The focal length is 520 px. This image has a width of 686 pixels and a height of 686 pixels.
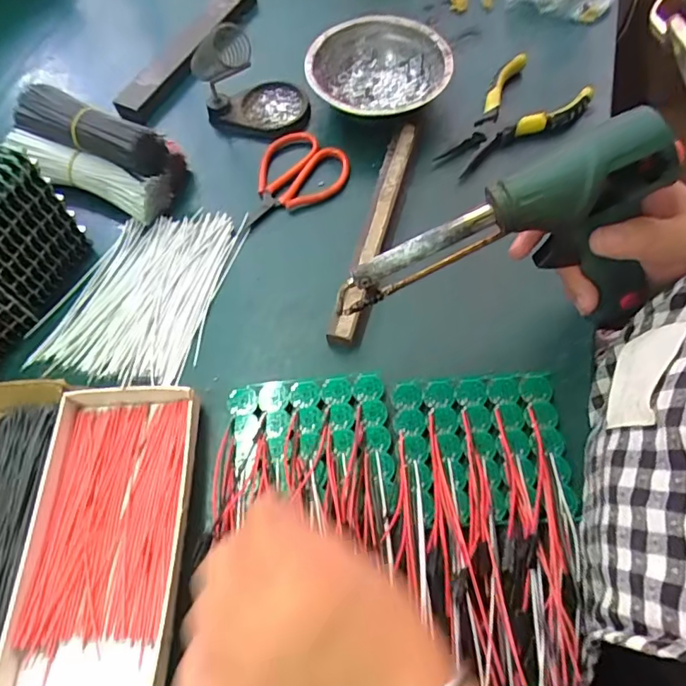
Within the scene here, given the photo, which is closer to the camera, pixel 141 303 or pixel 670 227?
pixel 670 227

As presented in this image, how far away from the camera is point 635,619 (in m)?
0.217

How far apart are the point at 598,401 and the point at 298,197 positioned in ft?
0.903

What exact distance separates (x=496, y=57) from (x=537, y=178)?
300 millimetres

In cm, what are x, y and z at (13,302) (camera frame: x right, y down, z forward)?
(-24.5, -3.0, 38.8)

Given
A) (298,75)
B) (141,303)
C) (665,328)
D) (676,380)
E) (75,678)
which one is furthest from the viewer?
(298,75)

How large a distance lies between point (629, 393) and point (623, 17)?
1.385ft

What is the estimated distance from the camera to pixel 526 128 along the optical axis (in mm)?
444

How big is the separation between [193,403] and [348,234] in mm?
184

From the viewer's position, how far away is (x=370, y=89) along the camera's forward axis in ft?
1.483

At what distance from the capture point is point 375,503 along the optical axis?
0.329 m

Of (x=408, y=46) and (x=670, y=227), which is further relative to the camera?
(x=408, y=46)

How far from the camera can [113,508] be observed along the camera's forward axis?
0.338 m

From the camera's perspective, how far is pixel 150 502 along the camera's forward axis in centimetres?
33.5

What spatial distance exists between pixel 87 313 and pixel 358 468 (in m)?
0.248

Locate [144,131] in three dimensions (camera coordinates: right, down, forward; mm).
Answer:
(-151, -161, 398)

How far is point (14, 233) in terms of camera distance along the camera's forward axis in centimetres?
37.4

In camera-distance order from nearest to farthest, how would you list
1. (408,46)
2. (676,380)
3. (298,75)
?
(676,380)
(408,46)
(298,75)

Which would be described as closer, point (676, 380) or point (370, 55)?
point (676, 380)

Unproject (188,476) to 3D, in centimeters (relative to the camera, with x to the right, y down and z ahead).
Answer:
(-9.9, 8.5, 33.4)

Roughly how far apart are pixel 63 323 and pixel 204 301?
0.111 metres

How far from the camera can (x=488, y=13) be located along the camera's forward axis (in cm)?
50.3

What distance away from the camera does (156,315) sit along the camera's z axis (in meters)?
0.403
